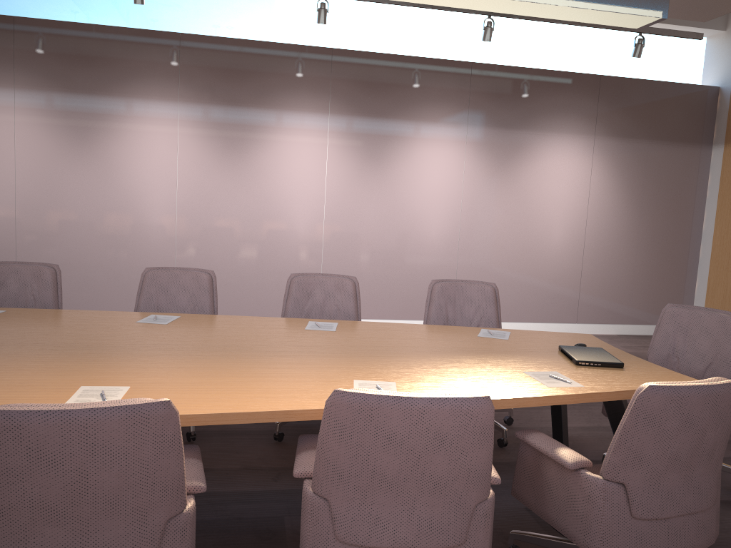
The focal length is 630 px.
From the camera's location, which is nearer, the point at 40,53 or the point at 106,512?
the point at 106,512

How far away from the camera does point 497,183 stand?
722 centimetres

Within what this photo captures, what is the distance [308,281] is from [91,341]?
1600 millimetres

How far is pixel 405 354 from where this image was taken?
3.04 m

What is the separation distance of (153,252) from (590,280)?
5015 mm

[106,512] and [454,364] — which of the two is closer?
[106,512]

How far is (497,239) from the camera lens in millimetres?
7306

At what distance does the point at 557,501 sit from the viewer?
228cm

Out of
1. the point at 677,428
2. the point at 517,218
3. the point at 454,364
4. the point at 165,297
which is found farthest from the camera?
the point at 517,218

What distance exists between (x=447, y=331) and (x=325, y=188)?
3599 mm

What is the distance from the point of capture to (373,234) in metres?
7.04

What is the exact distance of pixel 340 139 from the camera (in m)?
6.84

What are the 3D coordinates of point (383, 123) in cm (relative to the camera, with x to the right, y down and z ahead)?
(20, -165, 690)

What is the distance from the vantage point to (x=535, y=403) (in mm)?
2477

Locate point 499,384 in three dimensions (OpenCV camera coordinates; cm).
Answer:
(55, 46, 262)

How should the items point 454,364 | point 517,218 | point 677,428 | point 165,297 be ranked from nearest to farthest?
point 677,428 → point 454,364 → point 165,297 → point 517,218

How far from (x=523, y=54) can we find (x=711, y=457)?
20.3ft

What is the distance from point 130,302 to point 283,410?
5021 mm

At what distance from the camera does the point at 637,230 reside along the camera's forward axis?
761 centimetres

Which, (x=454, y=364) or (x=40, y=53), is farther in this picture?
(x=40, y=53)

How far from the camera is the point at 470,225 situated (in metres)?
7.23

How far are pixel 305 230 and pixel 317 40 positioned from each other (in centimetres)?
211

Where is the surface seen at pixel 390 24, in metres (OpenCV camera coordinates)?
(0.28, -2.80, 7.10)
